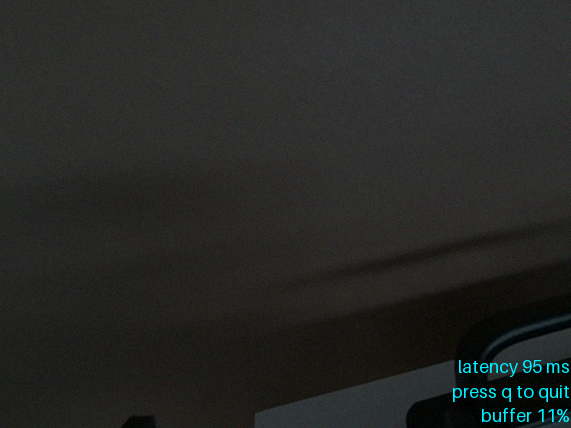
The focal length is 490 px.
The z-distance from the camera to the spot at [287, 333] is 0.309 metres.
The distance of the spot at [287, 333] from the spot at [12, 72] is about 0.208 metres.
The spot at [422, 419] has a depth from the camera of 0.173 metres.
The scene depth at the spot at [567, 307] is 0.147 metres.
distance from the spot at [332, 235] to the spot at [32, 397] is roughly 0.205 metres
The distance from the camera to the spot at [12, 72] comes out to 0.266 metres.
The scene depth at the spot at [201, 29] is 0.269 metres.
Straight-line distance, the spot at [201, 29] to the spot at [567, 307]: 0.222 metres.
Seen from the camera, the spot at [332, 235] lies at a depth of 0.299 metres.
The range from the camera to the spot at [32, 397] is 0.302 metres.
